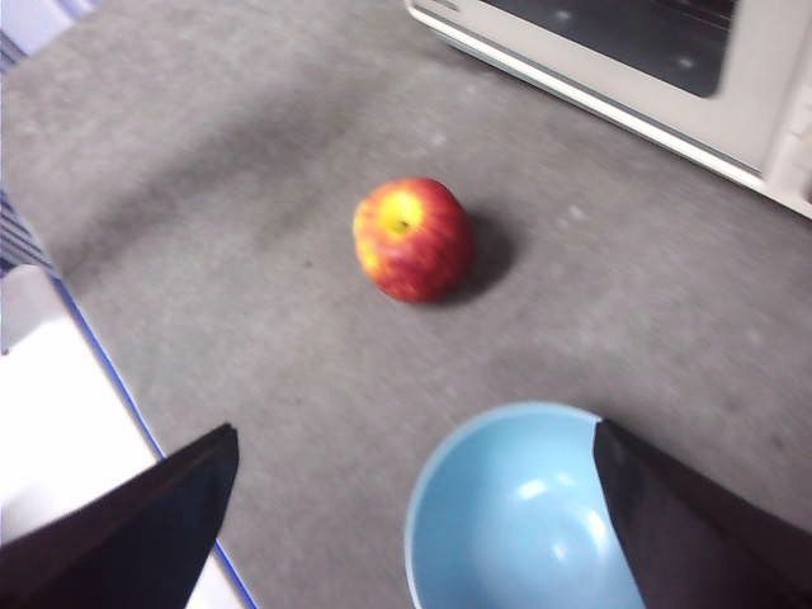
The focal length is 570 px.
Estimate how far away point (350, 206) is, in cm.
42.7
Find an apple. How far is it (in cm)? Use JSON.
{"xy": [412, 240], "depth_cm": 32.6}
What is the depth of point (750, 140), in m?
0.30
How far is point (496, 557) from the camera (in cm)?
28.6
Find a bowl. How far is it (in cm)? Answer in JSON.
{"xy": [520, 509], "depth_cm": 29.3}
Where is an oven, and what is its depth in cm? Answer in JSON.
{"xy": [660, 65], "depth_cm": 31.1}
